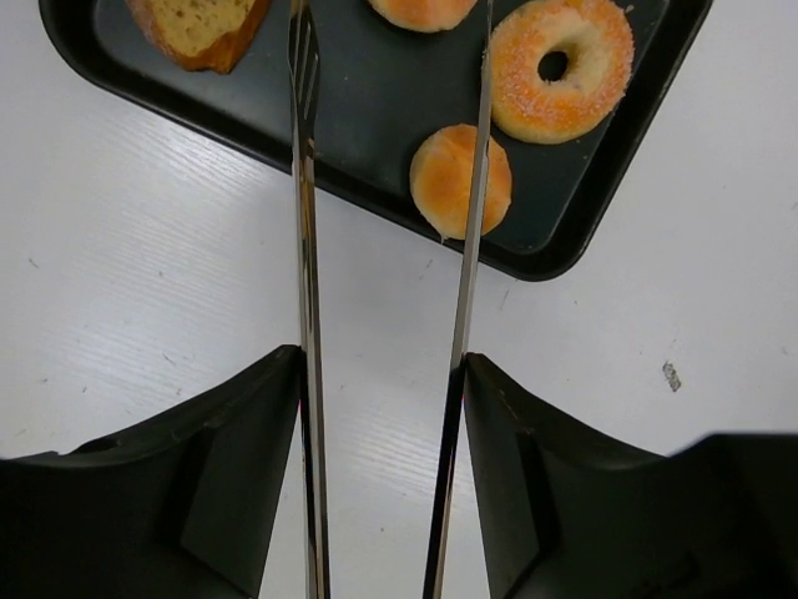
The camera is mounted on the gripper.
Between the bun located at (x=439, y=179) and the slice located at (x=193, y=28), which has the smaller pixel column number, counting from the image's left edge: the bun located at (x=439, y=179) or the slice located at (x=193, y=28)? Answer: the slice
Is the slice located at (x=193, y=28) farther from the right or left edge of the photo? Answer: right
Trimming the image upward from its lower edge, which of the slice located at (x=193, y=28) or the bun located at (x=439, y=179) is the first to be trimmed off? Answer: the bun
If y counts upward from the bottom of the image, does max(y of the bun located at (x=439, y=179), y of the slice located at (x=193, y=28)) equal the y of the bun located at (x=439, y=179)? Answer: no
